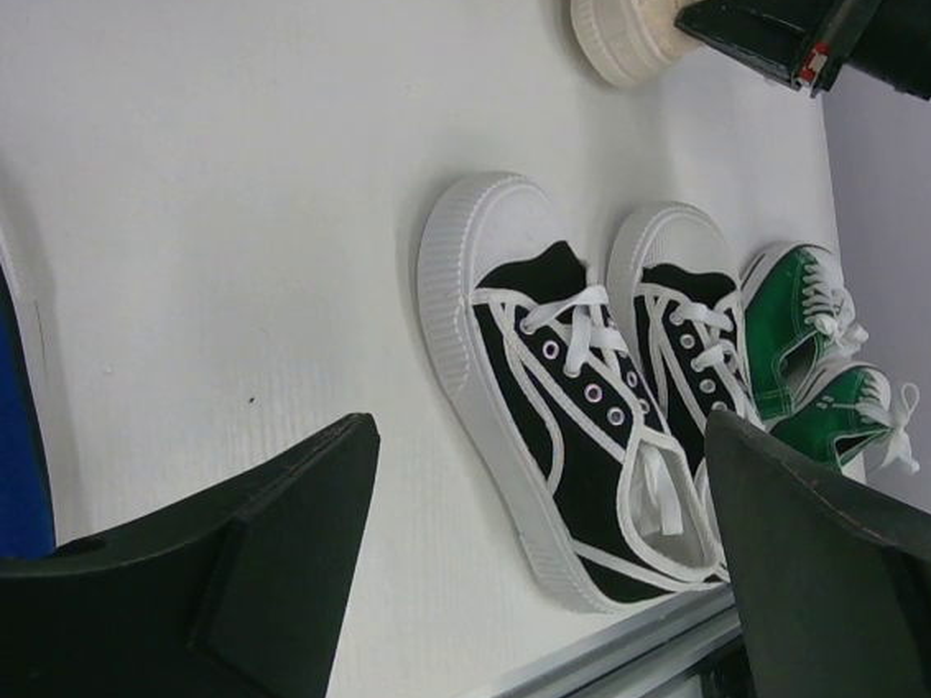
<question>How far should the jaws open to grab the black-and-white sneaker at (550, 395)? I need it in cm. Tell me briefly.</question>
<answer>Side to side, the width of the black-and-white sneaker at (550, 395) is about 9.0 centimeters.</answer>
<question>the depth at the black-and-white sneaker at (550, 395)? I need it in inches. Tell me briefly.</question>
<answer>In this image, the depth of the black-and-white sneaker at (550, 395) is roughly 12.1 inches.</answer>
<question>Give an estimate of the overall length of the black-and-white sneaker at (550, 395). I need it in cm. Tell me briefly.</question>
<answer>The true length of the black-and-white sneaker at (550, 395), not its pixel size, is 23.0 centimeters.</answer>
